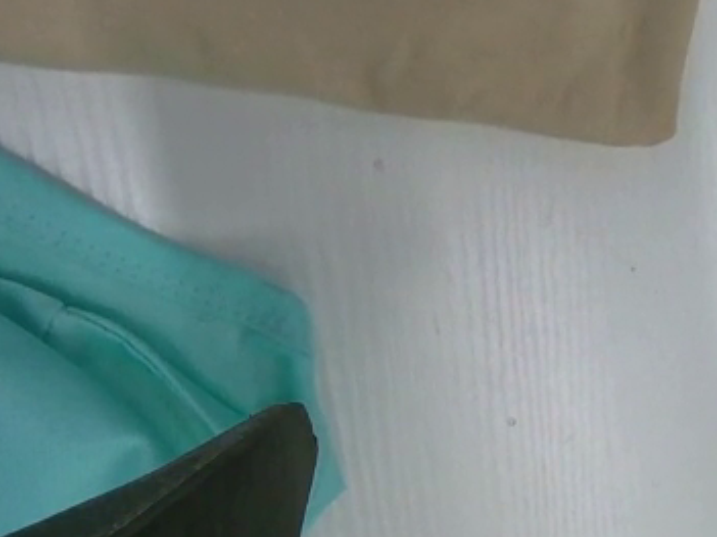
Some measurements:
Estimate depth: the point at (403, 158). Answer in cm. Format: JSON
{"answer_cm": 24.8}
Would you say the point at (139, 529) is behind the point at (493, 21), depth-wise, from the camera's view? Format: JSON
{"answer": false}
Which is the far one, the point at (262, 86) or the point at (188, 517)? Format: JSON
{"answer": "point at (262, 86)"}
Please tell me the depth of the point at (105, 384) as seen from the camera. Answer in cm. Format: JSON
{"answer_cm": 23.6}
